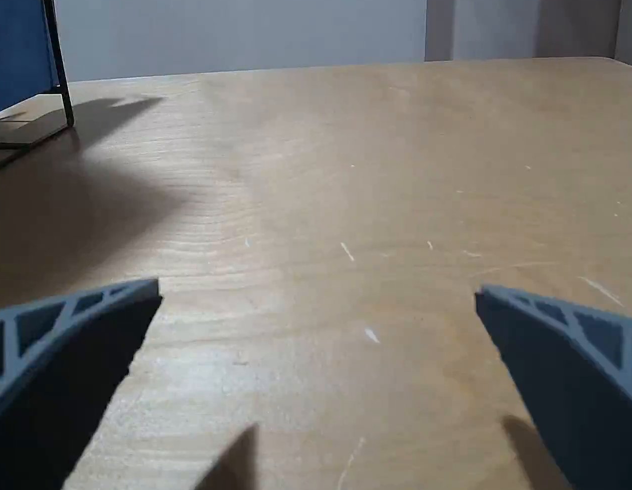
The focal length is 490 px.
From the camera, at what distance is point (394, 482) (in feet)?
0.48

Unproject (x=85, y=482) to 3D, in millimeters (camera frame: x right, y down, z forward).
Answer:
(-69, 74, 148)

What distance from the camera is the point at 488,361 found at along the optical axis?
183mm

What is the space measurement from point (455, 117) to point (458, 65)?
0.20 meters

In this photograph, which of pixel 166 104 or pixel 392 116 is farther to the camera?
pixel 166 104

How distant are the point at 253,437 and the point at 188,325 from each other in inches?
2.42

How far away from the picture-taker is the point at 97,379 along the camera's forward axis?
0.09 metres

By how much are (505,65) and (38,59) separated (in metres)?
0.51

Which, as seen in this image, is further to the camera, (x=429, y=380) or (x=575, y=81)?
(x=575, y=81)

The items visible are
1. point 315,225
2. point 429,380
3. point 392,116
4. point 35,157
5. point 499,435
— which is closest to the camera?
point 499,435

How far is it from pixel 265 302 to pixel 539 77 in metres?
0.45

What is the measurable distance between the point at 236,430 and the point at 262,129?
0.28m

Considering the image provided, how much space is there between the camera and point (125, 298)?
0.331 feet

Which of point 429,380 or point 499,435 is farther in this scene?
point 429,380

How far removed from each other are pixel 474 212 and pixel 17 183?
30.7cm

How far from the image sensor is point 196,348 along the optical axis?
19.6cm

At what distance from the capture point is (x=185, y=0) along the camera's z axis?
138.8cm

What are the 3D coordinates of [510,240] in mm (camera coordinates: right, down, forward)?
(99, 0, 248)

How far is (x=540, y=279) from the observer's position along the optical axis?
221 mm

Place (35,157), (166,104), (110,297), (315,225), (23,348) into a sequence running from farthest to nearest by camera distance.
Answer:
(166,104)
(35,157)
(315,225)
(110,297)
(23,348)

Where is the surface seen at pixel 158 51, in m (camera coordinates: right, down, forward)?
(-0.512, -0.606, 1.464)

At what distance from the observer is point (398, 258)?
9.45 inches

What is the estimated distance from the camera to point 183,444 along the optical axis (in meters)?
0.16
